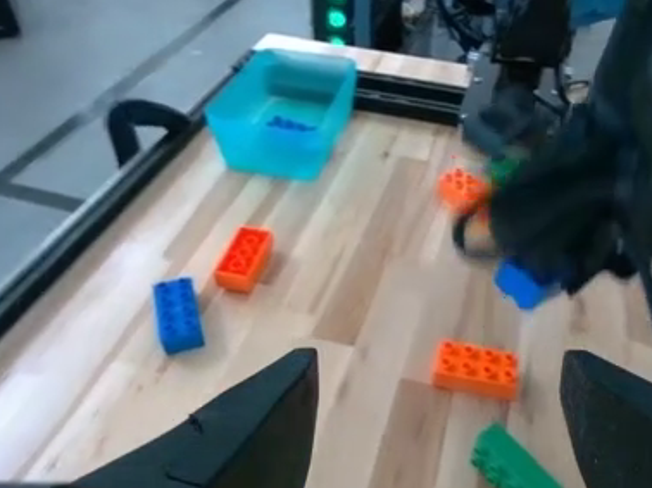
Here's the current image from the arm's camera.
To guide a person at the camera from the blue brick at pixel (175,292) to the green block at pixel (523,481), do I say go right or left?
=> right
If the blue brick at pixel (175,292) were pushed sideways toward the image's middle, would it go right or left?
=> right
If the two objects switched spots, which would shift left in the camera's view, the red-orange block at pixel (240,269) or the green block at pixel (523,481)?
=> the green block
